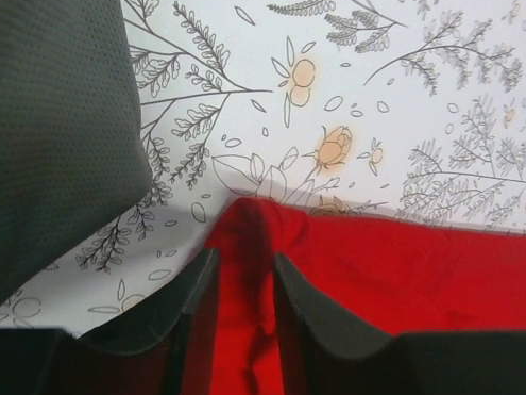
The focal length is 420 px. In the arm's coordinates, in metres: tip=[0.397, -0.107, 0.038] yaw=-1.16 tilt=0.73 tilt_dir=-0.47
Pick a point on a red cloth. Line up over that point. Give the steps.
Red cloth: pixel (407, 277)
Going straight down, the gripper lands at: (226, 246)
Offset right in the image ≈ 0.118 m
Offset up in the image ≈ -0.057 m
Image right, in the arm's axes = (cos(yaw), sin(yaw)) = (cos(-1.16), sin(-1.16)) = (0.399, -0.917)
Image up, in the arm's axes = (-sin(yaw), cos(yaw)) = (0.917, 0.399)
Move = offset right × image right + offset up × image up = 0.118 × (0.399, -0.917) + (-0.057) × (0.917, 0.399) = (-0.005, -0.131) m
Target = tip + move = (0.397, -0.107) + (-0.005, -0.131) = (0.392, -0.238) m
Distance to move = √((-0.005)² + (-0.131)²) = 0.131 m
Lined up before the move (within 0.02 m)? 0.131 ≥ 0.02, so no
